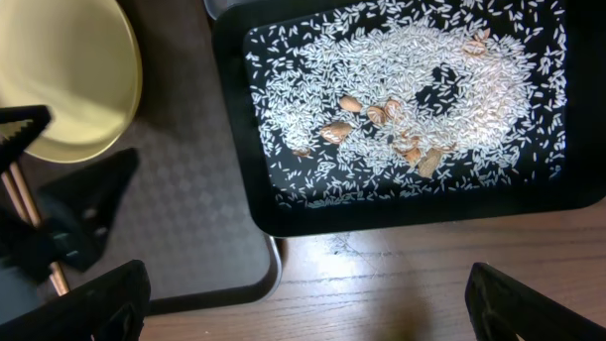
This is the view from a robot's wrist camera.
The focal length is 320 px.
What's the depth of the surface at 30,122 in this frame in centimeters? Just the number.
24.4
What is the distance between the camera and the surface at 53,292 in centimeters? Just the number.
38.2
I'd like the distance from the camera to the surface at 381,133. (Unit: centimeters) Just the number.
27.5
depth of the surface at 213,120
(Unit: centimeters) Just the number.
29.9
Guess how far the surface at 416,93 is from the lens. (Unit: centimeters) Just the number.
26.2
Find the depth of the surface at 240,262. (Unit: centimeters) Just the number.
33.3
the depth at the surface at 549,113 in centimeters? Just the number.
25.0
